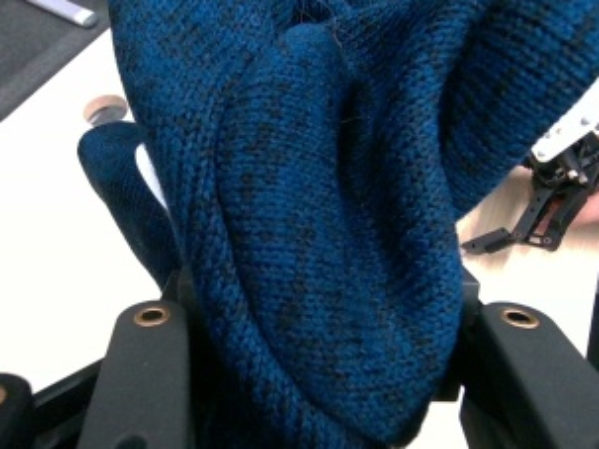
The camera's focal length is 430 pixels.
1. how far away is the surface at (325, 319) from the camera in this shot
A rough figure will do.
7 centimetres
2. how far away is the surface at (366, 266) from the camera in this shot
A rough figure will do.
7 centimetres
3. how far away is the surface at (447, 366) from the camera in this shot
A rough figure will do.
8 centimetres
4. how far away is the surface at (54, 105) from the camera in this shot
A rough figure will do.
45 centimetres
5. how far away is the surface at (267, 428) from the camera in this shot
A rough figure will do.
7 centimetres
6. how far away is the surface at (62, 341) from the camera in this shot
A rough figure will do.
34 centimetres
